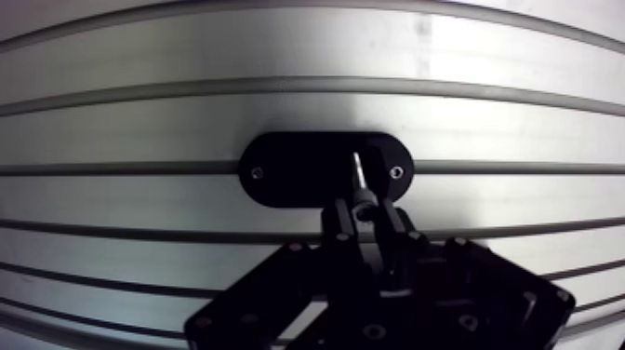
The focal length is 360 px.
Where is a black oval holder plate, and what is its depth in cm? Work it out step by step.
Position in the image: (287, 172)
Edge pixels: (236, 169), (414, 169)
Apparent size = 414 - 236 = 178 px
Physical size ≈ 10.6 cm
Depth = focal length · physical size / apparent size = 360 · 10.6 / 178 = 21.4 cm
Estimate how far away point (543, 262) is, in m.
0.242
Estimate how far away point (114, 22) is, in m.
0.191
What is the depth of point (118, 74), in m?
0.198
